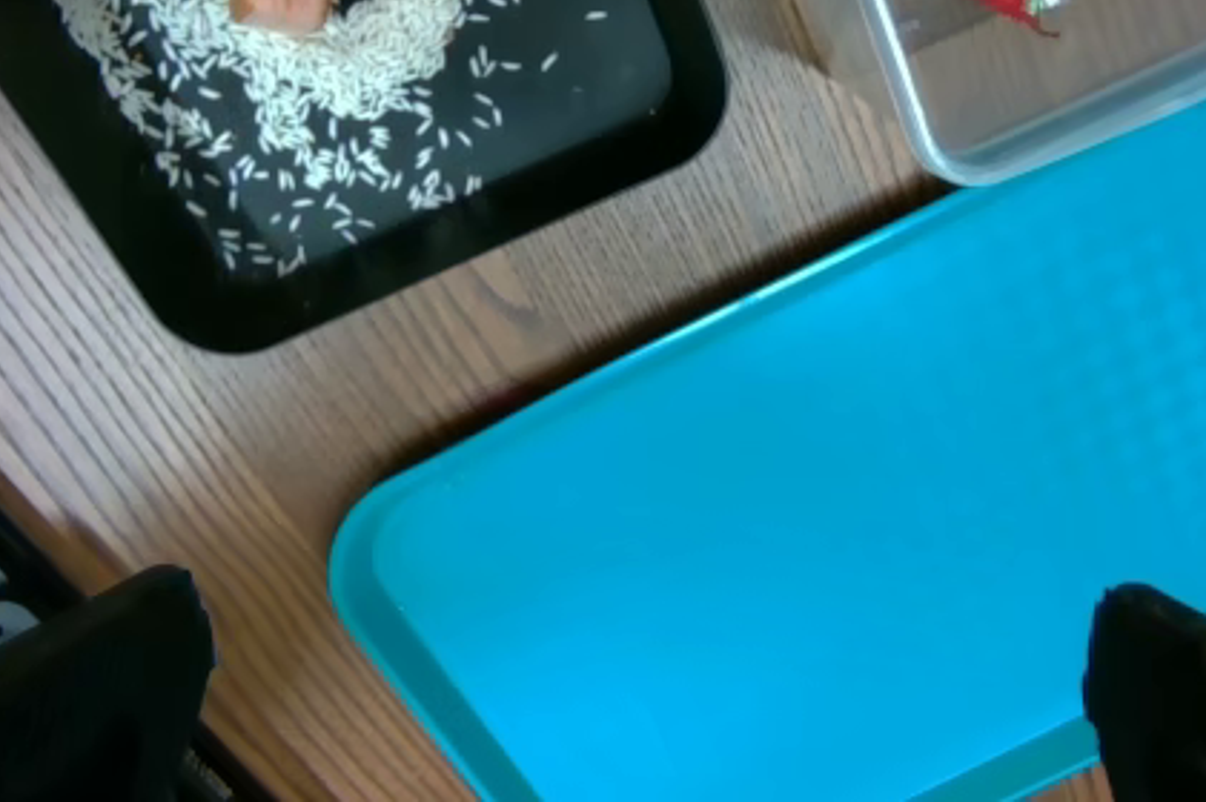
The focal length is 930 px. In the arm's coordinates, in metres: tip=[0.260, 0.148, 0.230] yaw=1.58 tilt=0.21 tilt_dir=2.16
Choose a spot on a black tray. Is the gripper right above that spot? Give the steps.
Black tray: at (594, 138)
Where the gripper would land: (530, 157)
Offset right in the image ≈ 0.022 m
Offset up in the image ≈ 0.006 m
Image right, in the arm's axes = (cos(yaw), sin(yaw)) = (cos(1.58), sin(1.58)) = (-0.009, 1.000)
Image up, in the arm's axes = (-sin(yaw), cos(yaw)) = (-1.000, -0.009)
Move = offset right * image right + offset up * image up = 0.022 * (-0.009, 1.000) + 0.006 * (-1.000, -0.009) = (-0.006, 0.022) m
Target = tip + move = (0.260, 0.148) + (-0.006, 0.022) = (0.254, 0.170) m
Length of the move = sqrt((-0.006)^2 + 0.022^2) = 0.023 m
Lined up (within 0.02 m)? 0.023 >= 0.02, so no
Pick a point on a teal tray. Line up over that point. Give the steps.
Teal tray: at (726, 588)
Where the gripper would land: (530, 157)
Offset right in the image ≈ 0.074 m
Offset up in the image ≈ -0.186 m
Image right, in the arm's axes = (cos(yaw), sin(yaw)) = (cos(1.58), sin(1.58)) = (-0.009, 1.000)
Image up, in the arm's axes = (-sin(yaw), cos(yaw)) = (-1.000, -0.009)
Move = offset right * image right + offset up * image up = 0.074 * (-0.009, 1.000) + (-0.186) * (-1.000, -0.009) = (0.185, 0.076) m
Target = tip + move = (0.260, 0.148) + (0.185, 0.076) = (0.445, 0.224) m
Length of the move = sqrt(0.185^2 + 0.076^2) = 0.200 m
Lined up to begin with (within 0.02 m)? 0.200 >= 0.02, so no
